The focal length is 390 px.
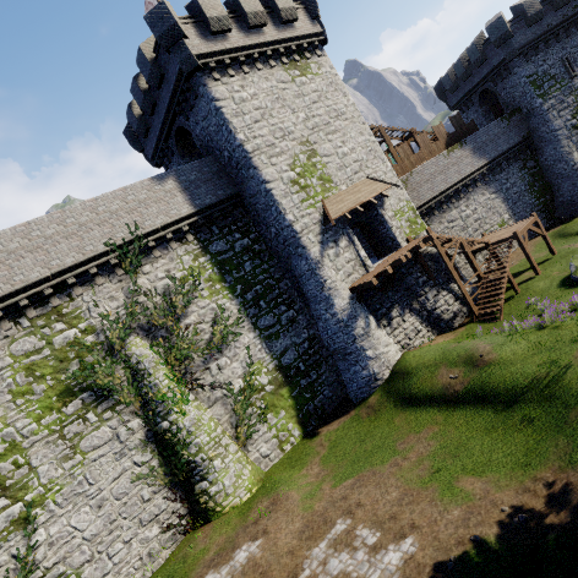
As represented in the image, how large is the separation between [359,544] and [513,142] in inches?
1294

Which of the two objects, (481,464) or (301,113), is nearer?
(481,464)

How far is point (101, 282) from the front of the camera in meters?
19.0

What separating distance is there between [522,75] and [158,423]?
36370 mm

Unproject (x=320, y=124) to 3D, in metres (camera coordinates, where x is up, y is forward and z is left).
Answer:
(10.05, 23.98, -1.95)

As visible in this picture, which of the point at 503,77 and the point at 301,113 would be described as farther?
the point at 503,77

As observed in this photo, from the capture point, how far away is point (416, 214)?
26188 mm

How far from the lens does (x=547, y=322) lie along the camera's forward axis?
1708cm

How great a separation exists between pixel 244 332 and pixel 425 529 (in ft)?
43.1

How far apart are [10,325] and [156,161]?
51.6 feet

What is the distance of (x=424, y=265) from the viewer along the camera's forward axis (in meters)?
25.0

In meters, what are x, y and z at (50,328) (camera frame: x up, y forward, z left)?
(-1.76, 17.81, 10.43)

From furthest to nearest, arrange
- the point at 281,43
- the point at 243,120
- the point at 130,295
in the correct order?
1. the point at 281,43
2. the point at 243,120
3. the point at 130,295

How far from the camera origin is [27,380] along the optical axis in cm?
1700

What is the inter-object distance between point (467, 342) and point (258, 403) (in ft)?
37.8

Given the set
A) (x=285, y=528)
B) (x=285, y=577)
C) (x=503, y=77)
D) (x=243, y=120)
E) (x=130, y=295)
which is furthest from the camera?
(x=503, y=77)

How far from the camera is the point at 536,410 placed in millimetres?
13223

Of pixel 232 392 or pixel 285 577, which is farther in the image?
pixel 232 392

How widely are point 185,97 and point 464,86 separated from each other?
2815cm

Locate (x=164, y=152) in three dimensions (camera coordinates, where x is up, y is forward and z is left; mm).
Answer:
(9358, 27501, 8457)

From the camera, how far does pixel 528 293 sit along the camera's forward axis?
23.0 metres

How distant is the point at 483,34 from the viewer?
106 ft

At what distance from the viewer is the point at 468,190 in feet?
101
